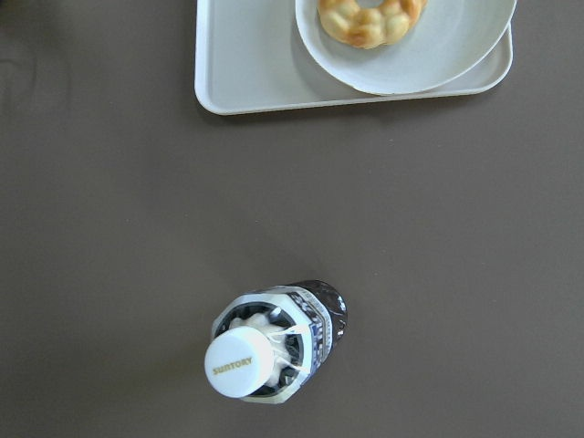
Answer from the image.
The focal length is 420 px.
Quick check: width of the cap? (Unit: inches) Answer: 1.4 inches
What's the depth of the cap in this frame? (Unit: inches) Answer: 7.9 inches
How far off is the cap at 240,355 from the tray at 254,64? (Unit: inches) Answer: 13.0 inches
